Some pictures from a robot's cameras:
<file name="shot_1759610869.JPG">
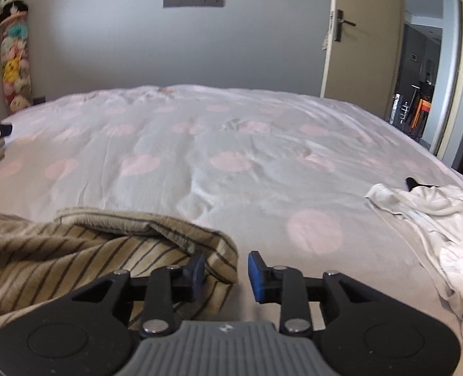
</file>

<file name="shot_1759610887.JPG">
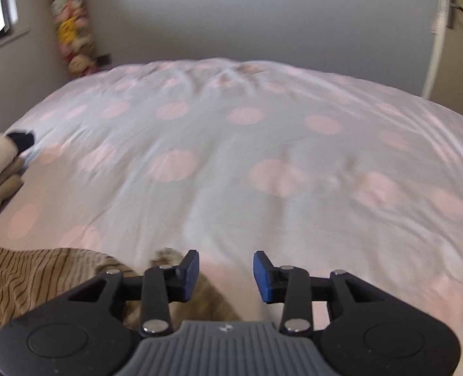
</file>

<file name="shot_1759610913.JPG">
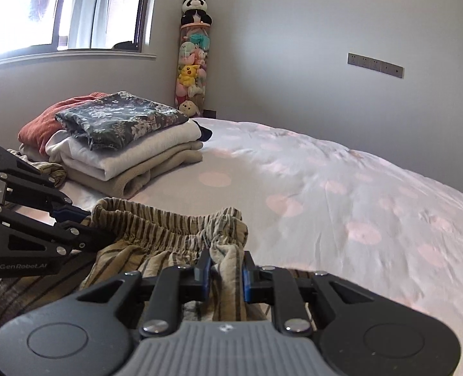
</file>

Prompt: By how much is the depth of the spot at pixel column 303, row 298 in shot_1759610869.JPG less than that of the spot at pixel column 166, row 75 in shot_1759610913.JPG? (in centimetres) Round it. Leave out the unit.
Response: 185

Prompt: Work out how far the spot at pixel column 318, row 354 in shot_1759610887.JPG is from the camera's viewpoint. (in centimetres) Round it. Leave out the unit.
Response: 4

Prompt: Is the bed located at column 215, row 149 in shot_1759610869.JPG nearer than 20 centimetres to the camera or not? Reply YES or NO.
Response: NO

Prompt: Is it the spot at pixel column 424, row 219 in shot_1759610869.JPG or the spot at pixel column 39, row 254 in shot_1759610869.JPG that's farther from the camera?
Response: spot at pixel column 424, row 219 in shot_1759610869.JPG

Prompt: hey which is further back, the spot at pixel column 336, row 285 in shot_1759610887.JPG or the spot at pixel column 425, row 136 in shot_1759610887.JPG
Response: spot at pixel column 425, row 136 in shot_1759610887.JPG

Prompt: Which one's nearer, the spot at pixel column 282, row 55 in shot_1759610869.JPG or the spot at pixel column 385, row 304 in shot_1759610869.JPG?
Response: spot at pixel column 385, row 304 in shot_1759610869.JPG

